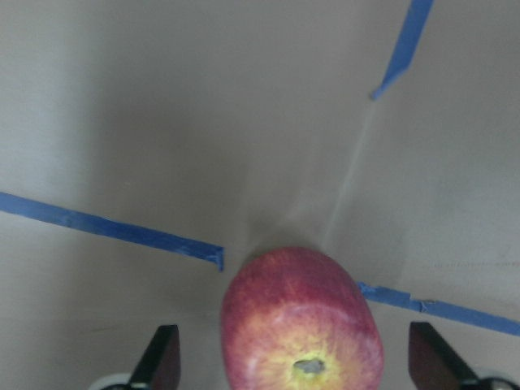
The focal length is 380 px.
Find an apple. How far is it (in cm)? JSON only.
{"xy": [298, 329], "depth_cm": 14.9}
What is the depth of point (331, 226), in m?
0.201
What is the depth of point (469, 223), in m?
0.204
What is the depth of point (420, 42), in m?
0.176
